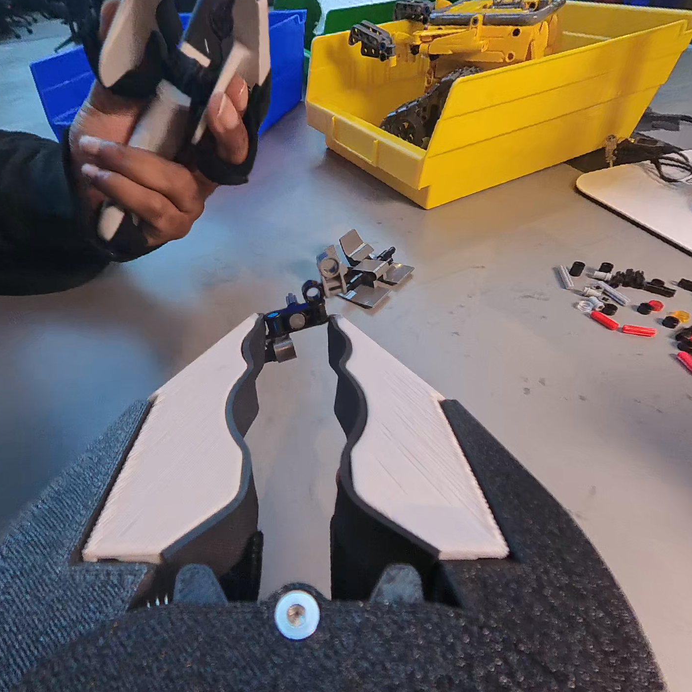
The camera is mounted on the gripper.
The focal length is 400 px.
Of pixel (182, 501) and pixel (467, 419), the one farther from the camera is pixel (467, 419).
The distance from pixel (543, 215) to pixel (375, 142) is sixteen centimetres.
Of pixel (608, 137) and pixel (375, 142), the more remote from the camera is pixel (608, 137).
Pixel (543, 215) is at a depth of thirty-six centimetres.
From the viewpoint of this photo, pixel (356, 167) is forty-four centimetres away.
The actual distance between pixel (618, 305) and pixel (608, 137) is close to twenty-five centimetres.
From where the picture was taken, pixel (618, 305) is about twenty-eight centimetres away.
